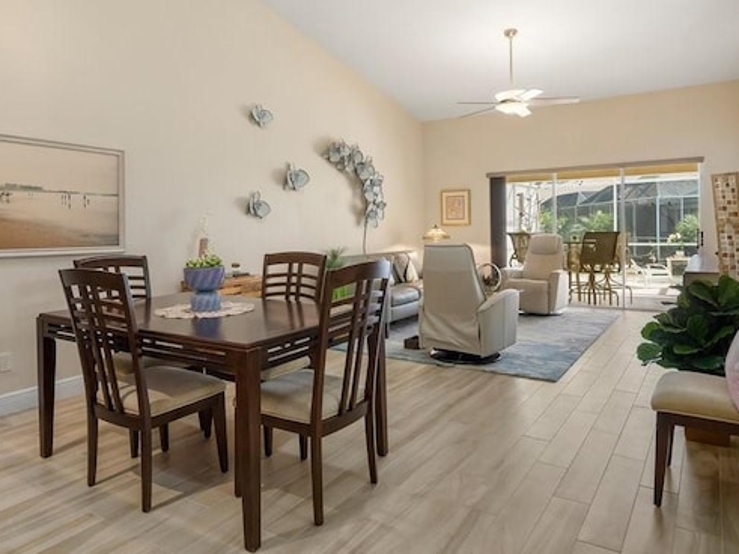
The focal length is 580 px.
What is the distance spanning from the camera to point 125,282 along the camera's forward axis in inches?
85.8

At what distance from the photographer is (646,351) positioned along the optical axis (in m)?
2.97

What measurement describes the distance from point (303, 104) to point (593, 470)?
4866 mm

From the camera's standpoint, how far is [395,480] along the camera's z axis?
8.53ft

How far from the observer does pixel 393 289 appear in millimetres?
6626

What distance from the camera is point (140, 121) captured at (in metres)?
4.39

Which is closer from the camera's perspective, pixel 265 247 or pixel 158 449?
pixel 158 449

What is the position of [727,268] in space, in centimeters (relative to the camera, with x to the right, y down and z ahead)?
(254, -5, 432)

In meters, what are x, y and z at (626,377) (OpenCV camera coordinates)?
(1.92, 0.76, 4.46)

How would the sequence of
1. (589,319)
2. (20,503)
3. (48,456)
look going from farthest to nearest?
(589,319) → (48,456) → (20,503)

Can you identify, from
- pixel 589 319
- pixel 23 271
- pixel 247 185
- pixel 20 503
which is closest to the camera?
pixel 20 503

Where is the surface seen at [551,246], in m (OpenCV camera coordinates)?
(2.29, -0.38, 7.53)

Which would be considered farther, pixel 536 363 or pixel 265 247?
pixel 265 247

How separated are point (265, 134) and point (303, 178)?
0.68 meters

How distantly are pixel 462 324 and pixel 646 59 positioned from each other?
4.02m

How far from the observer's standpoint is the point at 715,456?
290cm

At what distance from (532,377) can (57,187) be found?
365 centimetres

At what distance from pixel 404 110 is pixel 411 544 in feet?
24.0

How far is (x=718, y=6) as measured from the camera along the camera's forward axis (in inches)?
214

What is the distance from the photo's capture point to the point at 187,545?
2.03 m

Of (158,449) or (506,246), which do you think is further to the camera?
(506,246)

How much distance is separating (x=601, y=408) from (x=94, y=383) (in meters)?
2.95

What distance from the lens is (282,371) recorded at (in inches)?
117
